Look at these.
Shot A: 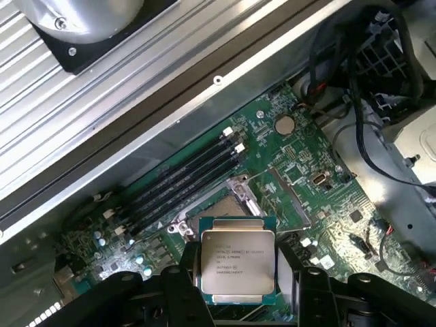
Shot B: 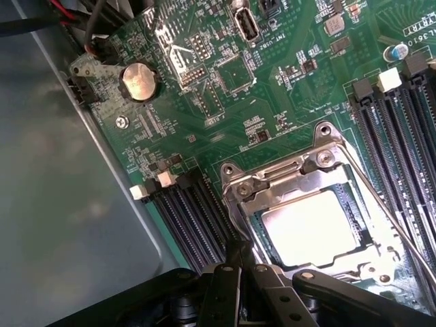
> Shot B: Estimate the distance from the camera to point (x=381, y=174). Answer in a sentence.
That's 13.2 centimeters.
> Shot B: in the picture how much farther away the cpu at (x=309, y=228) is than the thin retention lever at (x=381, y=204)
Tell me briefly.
Around 3.0 centimeters, I think.
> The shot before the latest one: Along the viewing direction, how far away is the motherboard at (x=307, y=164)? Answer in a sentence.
It's 28.4 centimeters away.
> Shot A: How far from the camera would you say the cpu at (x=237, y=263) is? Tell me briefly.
Maybe 13.7 centimeters.
